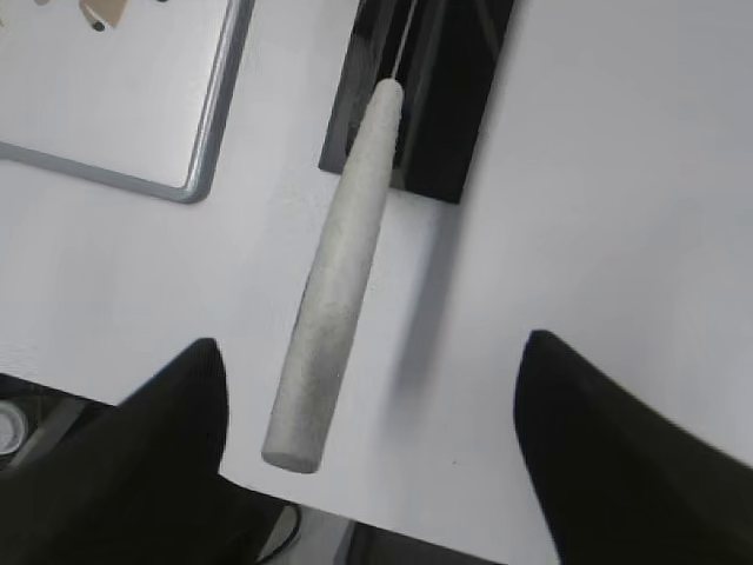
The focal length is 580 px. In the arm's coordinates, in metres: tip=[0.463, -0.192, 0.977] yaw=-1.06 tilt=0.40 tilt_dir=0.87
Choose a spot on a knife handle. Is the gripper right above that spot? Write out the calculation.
Knife handle: at (335, 271)
Spot straight below the gripper: (418, 287)
Offset right in the picture ≈ -0.017 m
Offset up in the picture ≈ 0.020 m
Picture right, in the arm's axes = (cos(yaw), sin(yaw)) = (cos(-1.06), sin(-1.06)) = (0.489, -0.872)
Picture up, in the arm's axes = (-sin(yaw), cos(yaw)) = (0.872, 0.489)
Move = offset right · picture right + offset up · picture up = -0.017 · (0.489, -0.872) + 0.020 · (0.872, 0.489) = (0.009, 0.025) m
New position = tip + move = (0.463, -0.192) + (0.009, 0.025) = (0.472, -0.167) m
Distance to move = √(0.009² + 0.025²) = 0.027 m
Lined up (within 0.02 m)? 0.027 ≥ 0.02, so no
